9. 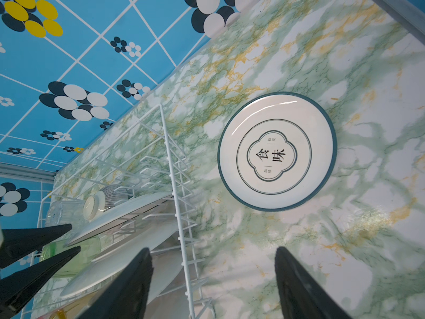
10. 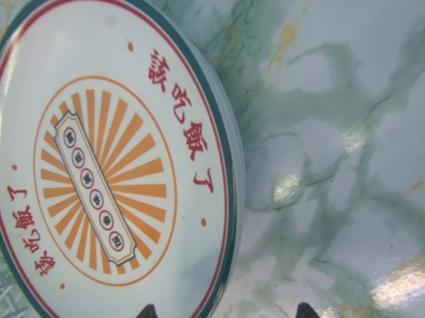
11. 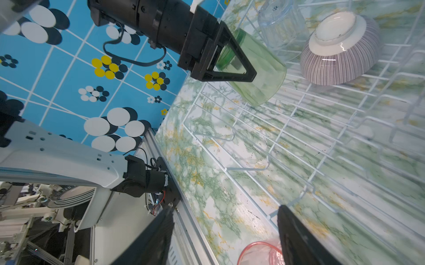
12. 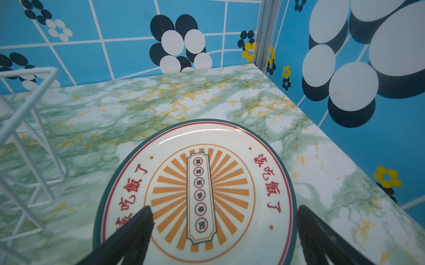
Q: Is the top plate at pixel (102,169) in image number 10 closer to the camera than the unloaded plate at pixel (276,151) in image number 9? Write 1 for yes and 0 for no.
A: 1
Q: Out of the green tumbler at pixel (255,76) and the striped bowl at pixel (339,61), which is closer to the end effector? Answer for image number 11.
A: the green tumbler
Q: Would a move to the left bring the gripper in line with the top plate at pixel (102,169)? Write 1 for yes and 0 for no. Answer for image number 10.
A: 1
